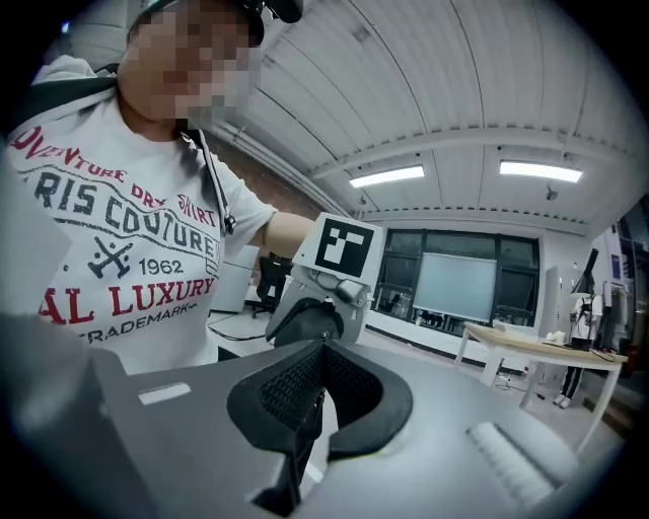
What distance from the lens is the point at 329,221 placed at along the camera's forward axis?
147 millimetres

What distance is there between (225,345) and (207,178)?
4.779 feet

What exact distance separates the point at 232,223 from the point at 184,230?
92 mm

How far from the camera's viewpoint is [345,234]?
146 millimetres

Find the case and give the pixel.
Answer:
(304,323)

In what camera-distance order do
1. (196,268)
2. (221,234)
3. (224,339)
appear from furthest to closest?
(224,339) > (221,234) > (196,268)

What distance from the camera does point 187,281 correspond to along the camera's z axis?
14.7cm

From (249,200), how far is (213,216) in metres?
0.091

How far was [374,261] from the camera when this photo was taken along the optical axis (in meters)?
0.143

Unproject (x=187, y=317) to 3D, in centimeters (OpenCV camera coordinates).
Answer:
(-19.4, 8.1, 16.4)

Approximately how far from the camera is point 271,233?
298 mm

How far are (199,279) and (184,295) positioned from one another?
0.030 m

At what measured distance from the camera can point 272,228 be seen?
298 millimetres

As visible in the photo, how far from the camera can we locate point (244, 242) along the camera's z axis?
30.0 cm

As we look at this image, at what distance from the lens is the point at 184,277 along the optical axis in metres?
0.144

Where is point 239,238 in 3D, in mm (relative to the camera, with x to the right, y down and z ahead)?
(-174, -44, 286)

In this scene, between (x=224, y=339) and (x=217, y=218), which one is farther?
(x=224, y=339)

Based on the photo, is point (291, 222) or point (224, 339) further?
point (224, 339)
